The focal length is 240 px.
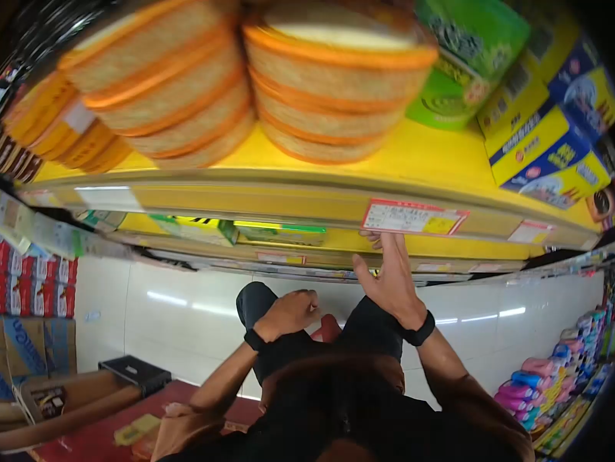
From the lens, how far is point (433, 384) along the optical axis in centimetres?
30.8

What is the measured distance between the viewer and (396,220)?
0.185 m

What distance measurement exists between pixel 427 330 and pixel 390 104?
1.095 feet

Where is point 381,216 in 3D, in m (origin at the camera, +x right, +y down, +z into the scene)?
(0.059, -0.011, 0.181)

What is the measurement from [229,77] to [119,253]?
526mm

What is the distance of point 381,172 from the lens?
16.4 cm

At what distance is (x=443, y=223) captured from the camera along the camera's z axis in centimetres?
18.4

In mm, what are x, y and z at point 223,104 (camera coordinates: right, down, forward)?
(-48, -75, 120)

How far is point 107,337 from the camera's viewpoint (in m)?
0.891

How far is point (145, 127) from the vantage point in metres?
0.096

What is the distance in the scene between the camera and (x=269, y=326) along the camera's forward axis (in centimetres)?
38.7

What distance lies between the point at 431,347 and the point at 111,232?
685 millimetres

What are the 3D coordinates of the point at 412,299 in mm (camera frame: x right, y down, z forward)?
(160, 102, 320)

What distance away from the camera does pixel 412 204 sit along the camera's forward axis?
0.168 metres

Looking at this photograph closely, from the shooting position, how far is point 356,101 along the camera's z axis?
3.82 inches

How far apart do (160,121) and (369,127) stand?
0.373ft
